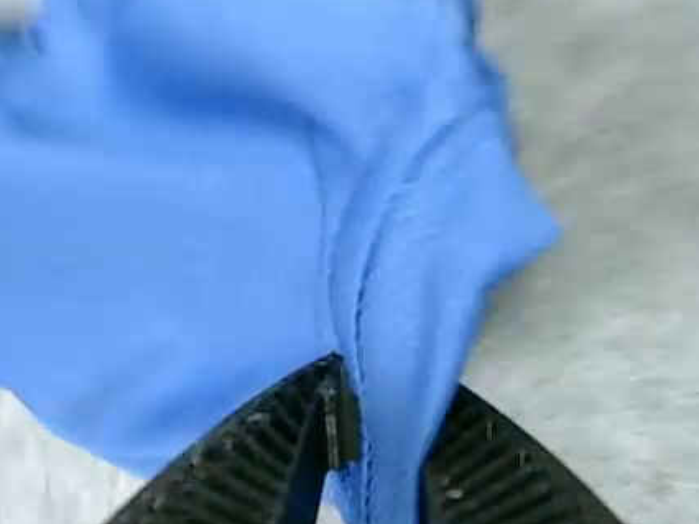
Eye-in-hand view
Prompt: How far is pixel [467, 436] from me, looking through this camera (centimetres)? Tell me briefly.
Response: Roughly 10.8 centimeters from the viewpoint.

Prompt: Of pixel [448, 442] and pixel [551, 64], which has the smaller depth? Answer in a sentence.
Response: Pixel [448, 442] is closer to the camera.

Prompt: Which is at a greater distance from the camera, pixel [275, 493] or pixel [331, 418]? Tell me briefly.
Response: Pixel [331, 418], I'd say.

Prompt: Distance of pixel [45, 449] from the lens (centimetres)? Answer in a sentence.
Response: Its depth is about 31.3 centimeters.

Prompt: what is distance of pixel [688, 268] to the camera
Report lengths in centimetres. Tell me briefly.
Response: 25.9 centimeters.

Prompt: how far is it pixel [467, 436] to pixel [688, 268]
Report lengths in centimetres. Tell me briefly.
Response: Best guess: 18.4 centimeters.

